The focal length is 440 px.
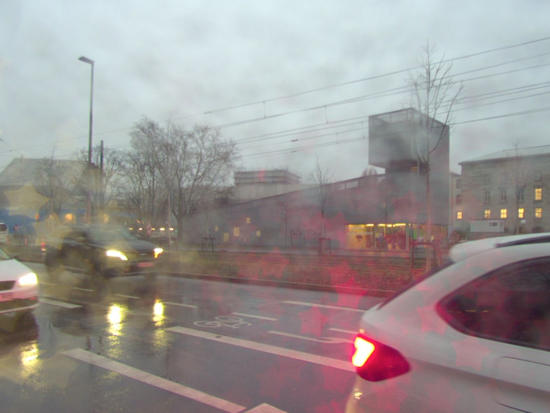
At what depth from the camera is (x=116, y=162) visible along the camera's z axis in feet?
212

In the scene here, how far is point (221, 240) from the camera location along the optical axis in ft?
198

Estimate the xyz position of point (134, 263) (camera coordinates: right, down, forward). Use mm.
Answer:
(-4055, 1620, 12617)

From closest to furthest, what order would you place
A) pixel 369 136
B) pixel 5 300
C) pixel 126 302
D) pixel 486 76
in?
1. pixel 486 76
2. pixel 5 300
3. pixel 126 302
4. pixel 369 136

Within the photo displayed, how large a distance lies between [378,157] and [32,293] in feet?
132

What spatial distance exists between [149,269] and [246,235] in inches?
1741

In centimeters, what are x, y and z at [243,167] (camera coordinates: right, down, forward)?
(-579, -679, 7953)

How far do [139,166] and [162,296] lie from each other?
50455 mm

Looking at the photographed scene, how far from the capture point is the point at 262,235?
55.0 meters

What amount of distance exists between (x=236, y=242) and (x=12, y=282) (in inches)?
2005

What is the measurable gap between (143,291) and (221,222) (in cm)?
4805

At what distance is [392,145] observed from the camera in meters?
43.5

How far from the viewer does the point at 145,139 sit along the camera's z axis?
246ft

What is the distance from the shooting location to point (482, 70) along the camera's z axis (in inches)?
73.5

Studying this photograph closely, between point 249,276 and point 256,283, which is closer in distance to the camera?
point 256,283

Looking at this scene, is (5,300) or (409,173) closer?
(5,300)

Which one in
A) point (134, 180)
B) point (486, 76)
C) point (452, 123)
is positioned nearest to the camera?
point (486, 76)

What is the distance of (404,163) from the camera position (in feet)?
148

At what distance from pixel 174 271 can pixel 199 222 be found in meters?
49.7

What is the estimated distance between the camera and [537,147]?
201 cm

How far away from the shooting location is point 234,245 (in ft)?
192

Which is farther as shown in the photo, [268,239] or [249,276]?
[268,239]

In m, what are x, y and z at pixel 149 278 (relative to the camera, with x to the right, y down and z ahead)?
(-3.69, 2.06, 12.73)
